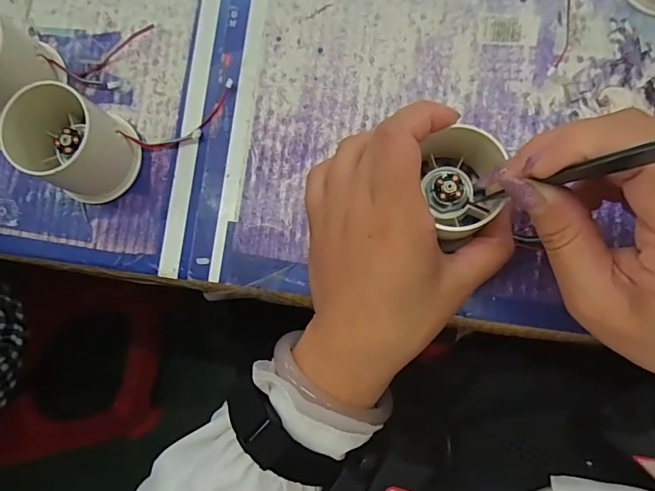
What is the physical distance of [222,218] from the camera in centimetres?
28.3

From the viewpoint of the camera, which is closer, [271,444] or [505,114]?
[271,444]

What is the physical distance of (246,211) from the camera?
28.4 centimetres

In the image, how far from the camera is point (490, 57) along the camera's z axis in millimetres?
280

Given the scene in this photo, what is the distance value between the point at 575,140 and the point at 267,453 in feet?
0.64

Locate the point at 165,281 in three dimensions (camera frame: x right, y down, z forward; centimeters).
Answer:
(-9.8, 2.2, 28.3)

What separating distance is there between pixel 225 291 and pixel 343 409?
0.10 meters

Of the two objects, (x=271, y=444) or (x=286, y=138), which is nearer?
(x=271, y=444)

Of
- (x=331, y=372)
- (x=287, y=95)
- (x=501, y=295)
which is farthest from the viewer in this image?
(x=287, y=95)

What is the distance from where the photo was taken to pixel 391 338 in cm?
21.8

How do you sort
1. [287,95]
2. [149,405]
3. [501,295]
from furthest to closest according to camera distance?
[149,405], [287,95], [501,295]

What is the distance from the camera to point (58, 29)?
311 millimetres

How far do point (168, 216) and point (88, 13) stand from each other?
0.473 ft

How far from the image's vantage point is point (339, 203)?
0.24m

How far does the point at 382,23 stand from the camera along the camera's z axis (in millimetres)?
288

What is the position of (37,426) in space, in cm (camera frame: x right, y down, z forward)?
(-55.8, 34.8, 88.0)

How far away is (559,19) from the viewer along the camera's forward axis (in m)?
0.28

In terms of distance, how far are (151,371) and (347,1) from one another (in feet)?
2.88

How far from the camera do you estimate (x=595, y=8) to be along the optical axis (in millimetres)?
275

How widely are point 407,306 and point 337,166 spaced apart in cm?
8.1

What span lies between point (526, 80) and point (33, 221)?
0.31 metres

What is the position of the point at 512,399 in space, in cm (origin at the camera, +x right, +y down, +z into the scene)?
(11.2, 9.4, 28.4)

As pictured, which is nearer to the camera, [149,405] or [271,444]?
[271,444]
